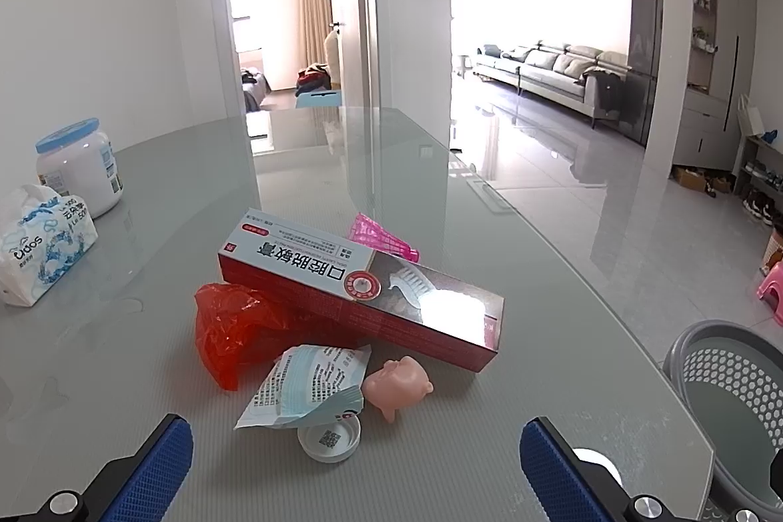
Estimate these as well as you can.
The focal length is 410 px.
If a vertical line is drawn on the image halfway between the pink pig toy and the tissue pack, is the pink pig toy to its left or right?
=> right
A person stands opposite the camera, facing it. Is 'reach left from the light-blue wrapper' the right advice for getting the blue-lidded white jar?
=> no
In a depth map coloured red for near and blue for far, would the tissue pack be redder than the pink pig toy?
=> no
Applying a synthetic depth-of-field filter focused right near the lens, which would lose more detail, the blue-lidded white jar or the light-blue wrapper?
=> the blue-lidded white jar
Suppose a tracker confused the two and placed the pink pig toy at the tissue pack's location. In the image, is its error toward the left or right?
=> left
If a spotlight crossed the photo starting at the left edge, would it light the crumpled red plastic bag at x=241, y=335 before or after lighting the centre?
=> before
